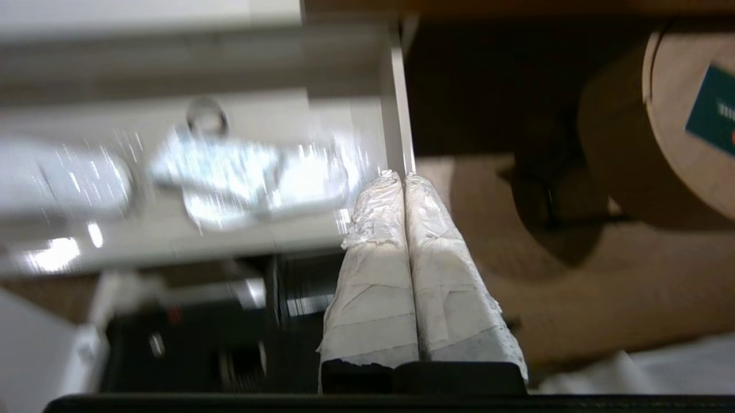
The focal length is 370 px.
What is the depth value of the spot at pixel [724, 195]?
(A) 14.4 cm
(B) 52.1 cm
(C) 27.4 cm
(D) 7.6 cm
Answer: B
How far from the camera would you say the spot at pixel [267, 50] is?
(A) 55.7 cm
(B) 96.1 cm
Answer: A
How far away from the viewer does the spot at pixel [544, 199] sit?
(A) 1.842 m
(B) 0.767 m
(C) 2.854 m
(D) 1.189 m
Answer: D
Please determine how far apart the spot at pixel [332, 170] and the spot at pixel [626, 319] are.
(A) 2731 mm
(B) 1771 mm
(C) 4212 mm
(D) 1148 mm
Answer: D
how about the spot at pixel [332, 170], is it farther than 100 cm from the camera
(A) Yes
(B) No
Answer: B
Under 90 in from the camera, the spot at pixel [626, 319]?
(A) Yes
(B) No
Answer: A
